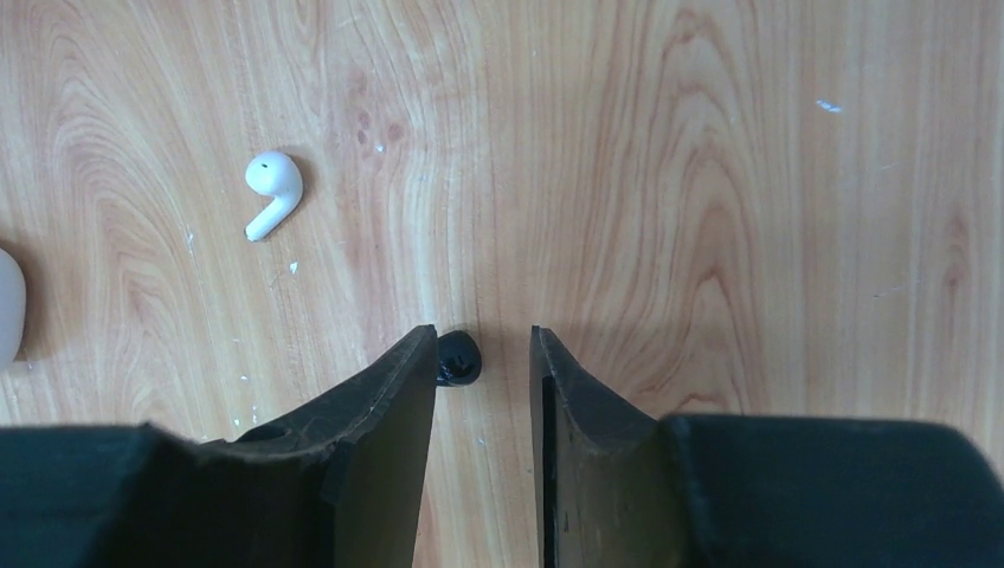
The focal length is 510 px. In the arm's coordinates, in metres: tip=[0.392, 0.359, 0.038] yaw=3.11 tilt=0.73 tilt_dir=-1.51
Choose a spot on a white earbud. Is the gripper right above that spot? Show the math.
White earbud: at (274, 178)
Spot straight below the gripper: (484, 325)
Gap right in the picture ≈ -0.065 m
Gap up in the picture ≈ 0.049 m
Picture right, in the arm's axes = (cos(yaw), sin(yaw)) = (cos(3.11), sin(3.11)) = (-1.000, 0.032)
Picture up, in the arm's axes = (-sin(yaw), cos(yaw)) = (-0.032, -1.000)
Move = gap right * picture right + gap up * picture up = -0.065 * (-1.000, 0.032) + 0.049 * (-0.032, -1.000) = (0.063, -0.051) m
New position = tip + move = (0.392, 0.359) + (0.063, -0.051) = (0.455, 0.308) m
Length of the move = sqrt(0.063^2 + (-0.051)^2) = 0.081 m
Lined up (within 0.02 m)? 0.081 >= 0.02, so no
